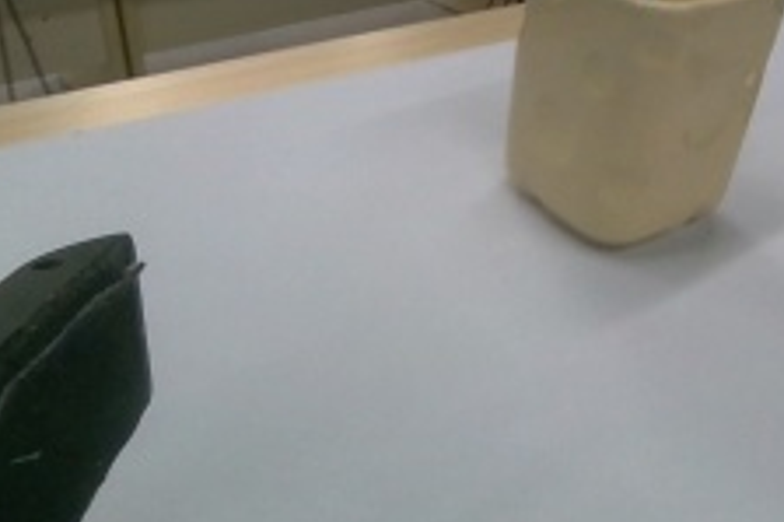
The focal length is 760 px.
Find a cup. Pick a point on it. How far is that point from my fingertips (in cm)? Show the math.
Where the fingertips would meet: at (482, 265), depth ≈ 11.4 cm
Cup: at (642, 64), depth ≈ 26.9 cm
Ahead = object depth - fingertip depth = 26.9 - 11.4 = 15.5 cm
Right of the fingertips ≈ 7.0 cm
Down from the fingertips ≈ -6.1 cm
Distance = √(ahead² + right² + down²) = √(15.5² + 7.0² + (-6.1)²) = 18.1 cm
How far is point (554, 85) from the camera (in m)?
0.30
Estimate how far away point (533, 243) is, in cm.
32.3
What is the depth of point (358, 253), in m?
0.31
